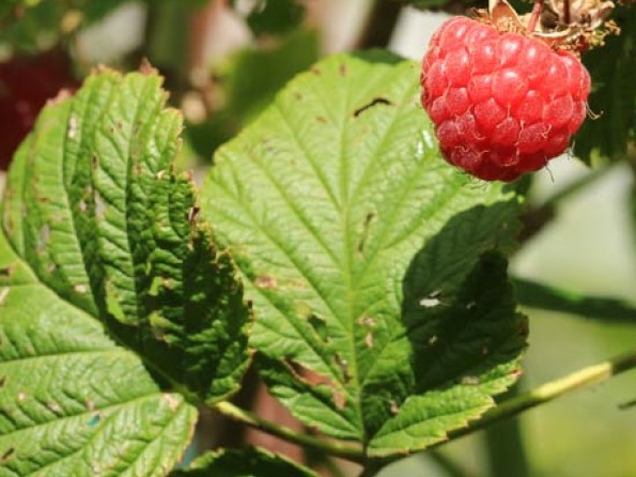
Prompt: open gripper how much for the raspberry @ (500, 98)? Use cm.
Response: Around 1.7cm

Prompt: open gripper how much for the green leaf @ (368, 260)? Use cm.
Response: Around 3.1cm

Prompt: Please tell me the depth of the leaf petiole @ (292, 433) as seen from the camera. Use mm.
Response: Around 251mm

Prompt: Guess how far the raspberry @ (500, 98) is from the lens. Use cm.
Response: Around 22.8cm

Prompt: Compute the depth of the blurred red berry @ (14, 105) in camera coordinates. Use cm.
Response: Around 32.4cm

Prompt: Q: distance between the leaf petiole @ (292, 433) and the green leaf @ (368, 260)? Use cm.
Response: Around 2.1cm

